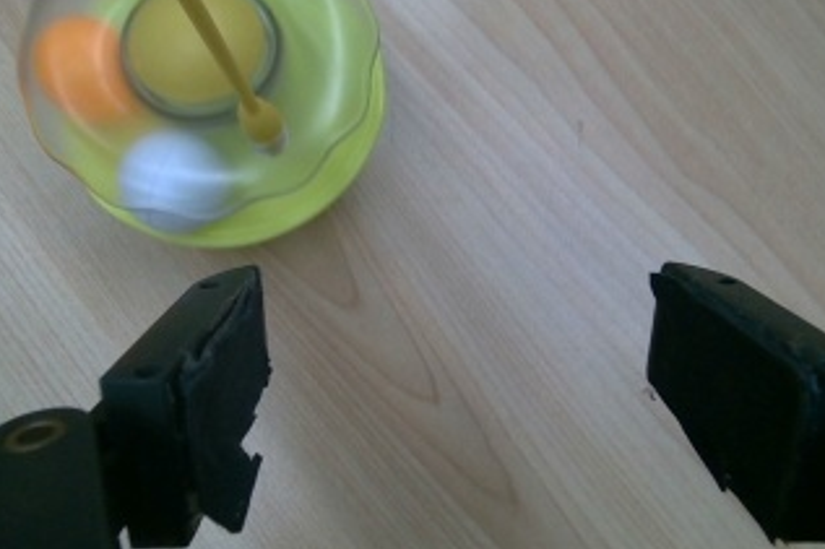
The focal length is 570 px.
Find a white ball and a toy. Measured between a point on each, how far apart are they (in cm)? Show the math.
White ball: at (175, 173), depth ≈ 13.3 cm
Toy: at (201, 42), depth ≈ 13.0 cm
Offset across the image ≈ 3.1 cm
Depth offset = 13.3 − 13.0 = 0.3 cm
Total distance = √(offset across the image² + depth offset²) = √(3.1² + 0.3²) = 3.1 cm
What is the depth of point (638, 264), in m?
0.197
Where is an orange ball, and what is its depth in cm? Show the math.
Position in the image: (76, 55)
Edges: (67, 20), (97, 119)
Apparent size = √((97 − 67)² + (119 − 20)²) = 103 px
True size ≈ 2.5 cm
Distance from the camera = focal length × true size ÷ apparent size = 570 × 2.5 ÷ 103 = 13.8 cm
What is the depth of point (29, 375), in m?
0.169
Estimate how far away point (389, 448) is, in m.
0.177
